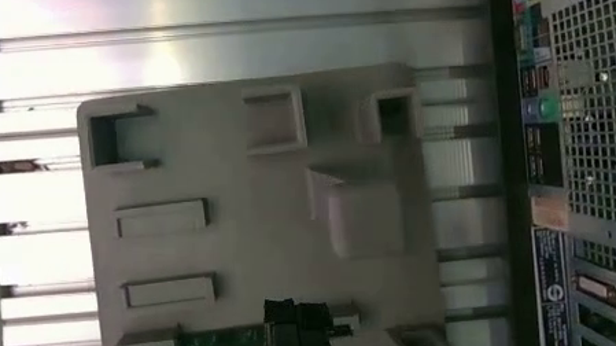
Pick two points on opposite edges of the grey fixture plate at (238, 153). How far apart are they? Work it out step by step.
True size ≈ 21.7 cm
Opposite edges: (92, 254), (433, 216)
Size in pixels = √((433 - 92)² + (254 - 216)²) = 343 px
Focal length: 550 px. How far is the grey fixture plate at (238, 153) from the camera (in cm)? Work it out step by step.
Depth = focal length × true size / size in pixels = 550 × 21.7 / 343 = 34.8 cm
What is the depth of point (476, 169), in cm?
35.4
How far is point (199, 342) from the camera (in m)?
0.334
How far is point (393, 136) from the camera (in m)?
0.340
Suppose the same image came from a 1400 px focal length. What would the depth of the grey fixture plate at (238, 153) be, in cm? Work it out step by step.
Depth = focal length × true size / size in pixels = 1400 × 21.7 / 343 = 88.6 cm
